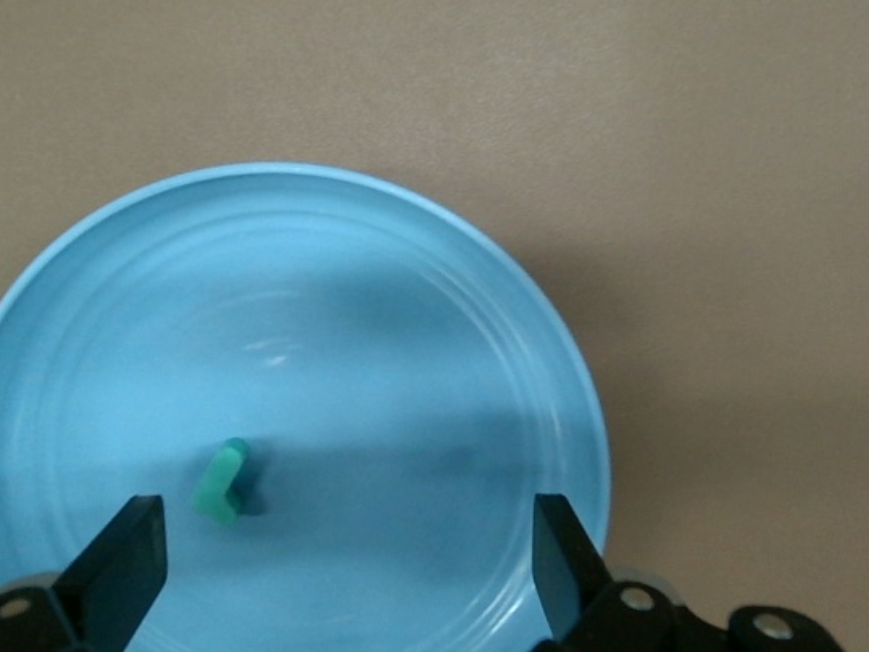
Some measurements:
Measure how far the blue plate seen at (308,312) is from the gripper's fingertips. 61 millimetres
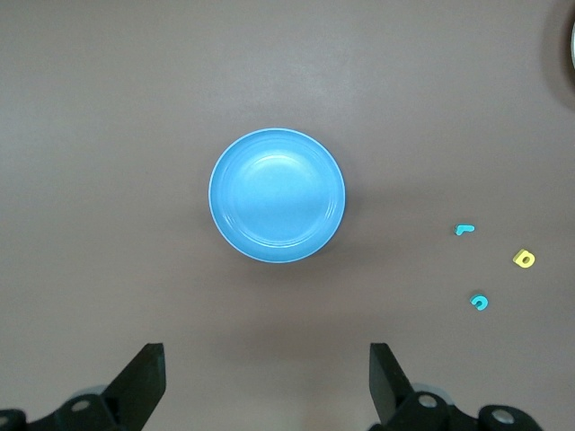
Measure how far the blue plate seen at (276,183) is from the gripper's fingertips. 368 millimetres
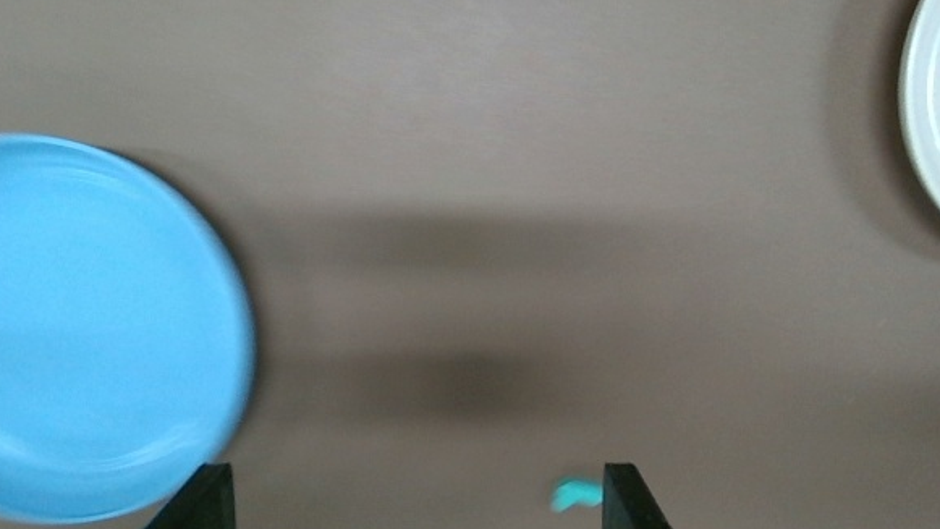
Measure how far the blue plate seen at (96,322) is from the gripper's fingertips. 244 millimetres
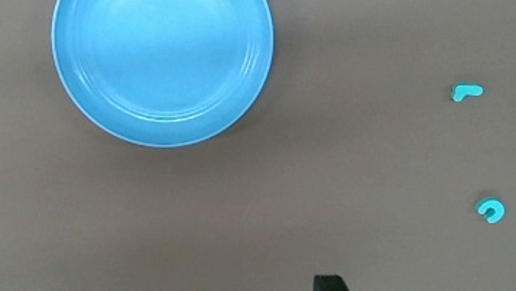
Measure how far the blue plate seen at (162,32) is from the gripper's fingertips. 362 millimetres
